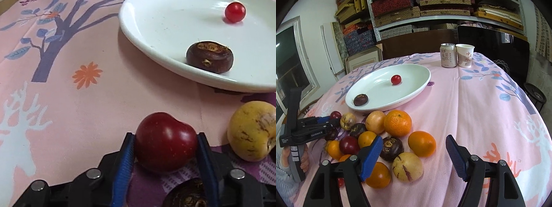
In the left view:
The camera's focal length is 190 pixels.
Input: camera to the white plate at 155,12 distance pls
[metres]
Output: roughly 0.25 metres
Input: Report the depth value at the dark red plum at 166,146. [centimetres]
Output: roughly 10 centimetres
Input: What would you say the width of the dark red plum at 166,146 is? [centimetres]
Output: roughly 4 centimetres
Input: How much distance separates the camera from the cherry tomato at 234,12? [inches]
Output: roughly 9 inches
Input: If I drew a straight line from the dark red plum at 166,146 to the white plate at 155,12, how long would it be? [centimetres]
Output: roughly 20 centimetres
